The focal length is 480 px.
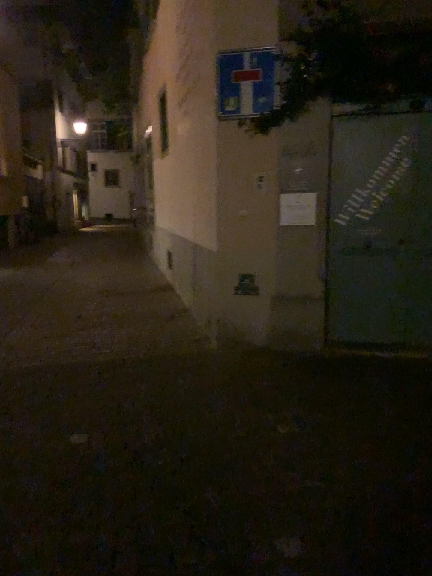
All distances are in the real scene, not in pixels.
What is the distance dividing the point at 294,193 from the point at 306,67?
3.30ft

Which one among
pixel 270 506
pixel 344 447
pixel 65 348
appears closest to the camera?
pixel 270 506

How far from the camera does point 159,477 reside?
2.49 meters

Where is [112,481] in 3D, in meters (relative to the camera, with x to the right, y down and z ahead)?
(-0.52, 1.02, 2.45)

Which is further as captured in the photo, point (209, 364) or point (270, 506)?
point (209, 364)

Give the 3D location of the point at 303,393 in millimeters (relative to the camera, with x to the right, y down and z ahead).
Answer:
(632, 799, 3426)

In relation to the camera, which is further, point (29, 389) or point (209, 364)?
point (209, 364)

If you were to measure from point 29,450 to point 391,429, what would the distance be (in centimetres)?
214

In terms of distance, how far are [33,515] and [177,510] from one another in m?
0.66

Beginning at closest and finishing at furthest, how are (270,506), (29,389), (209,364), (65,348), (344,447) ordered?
(270,506), (344,447), (29,389), (209,364), (65,348)

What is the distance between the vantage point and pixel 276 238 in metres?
4.30

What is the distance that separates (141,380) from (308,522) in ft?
6.45

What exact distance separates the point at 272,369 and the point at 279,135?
2.00m

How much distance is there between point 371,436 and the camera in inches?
111

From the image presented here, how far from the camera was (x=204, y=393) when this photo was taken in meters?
3.50

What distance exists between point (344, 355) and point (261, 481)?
196cm

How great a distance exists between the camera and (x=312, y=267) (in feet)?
13.8

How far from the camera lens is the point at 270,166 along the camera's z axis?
4359mm

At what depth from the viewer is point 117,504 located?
227cm

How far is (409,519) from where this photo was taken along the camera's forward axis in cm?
212

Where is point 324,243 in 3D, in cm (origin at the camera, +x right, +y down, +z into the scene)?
(95, -34, 418)

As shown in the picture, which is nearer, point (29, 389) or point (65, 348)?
point (29, 389)

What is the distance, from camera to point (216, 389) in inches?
141
